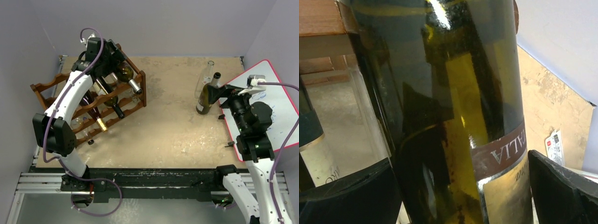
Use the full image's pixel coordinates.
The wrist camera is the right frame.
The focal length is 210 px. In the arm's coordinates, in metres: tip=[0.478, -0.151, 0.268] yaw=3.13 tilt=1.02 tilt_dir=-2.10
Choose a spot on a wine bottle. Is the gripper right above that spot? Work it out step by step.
Wine bottle: at (464, 98)
Where the gripper would land: (378, 134)
Offset right in the picture ≈ -0.043 m (measured in the arm's xy plane; from this camera angle, the point appears right of the landing spot)
Offset up in the picture ≈ 0.032 m
Picture right, in the arm's axes = (cos(yaw), sin(yaw)) = (cos(3.13), sin(3.13)) = (-1.000, 0.012)
Picture up, in the arm's axes = (-sin(yaw), cos(yaw)) = (-0.012, -1.000)
Move = offset right × picture right + offset up × picture up = -0.043 × (-1.000, 0.012) + 0.032 × (-0.012, -1.000) = (0.043, -0.033) m
Goal = tip + move = (0.478, -0.151) + (0.043, -0.033) = (0.521, -0.184) m
Length of the move = √(0.043² + (-0.033)²) = 0.054 m
Lined up (within 0.02 m)? 0.054 ≥ 0.02, so no
